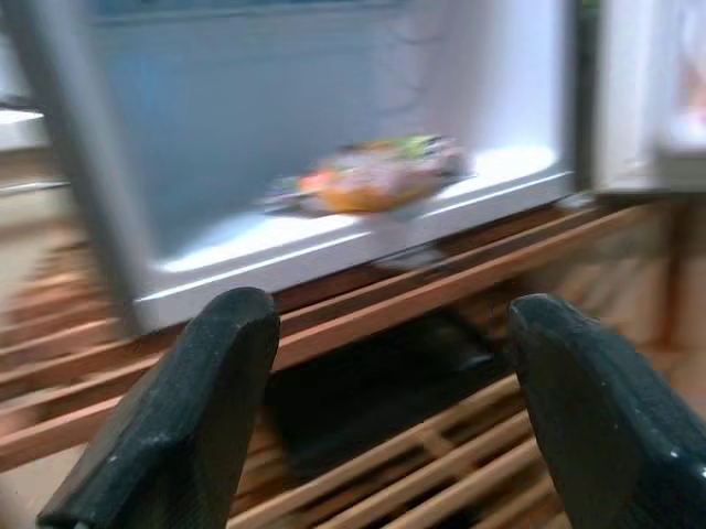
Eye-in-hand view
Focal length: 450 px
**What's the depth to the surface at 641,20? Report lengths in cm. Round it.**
39 centimetres

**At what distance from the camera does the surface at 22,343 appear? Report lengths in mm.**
309 millimetres

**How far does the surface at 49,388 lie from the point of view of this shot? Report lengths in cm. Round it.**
27 centimetres

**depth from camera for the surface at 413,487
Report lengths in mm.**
360 millimetres

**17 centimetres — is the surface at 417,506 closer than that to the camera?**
nope

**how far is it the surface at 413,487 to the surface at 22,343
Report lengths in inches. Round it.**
12 inches

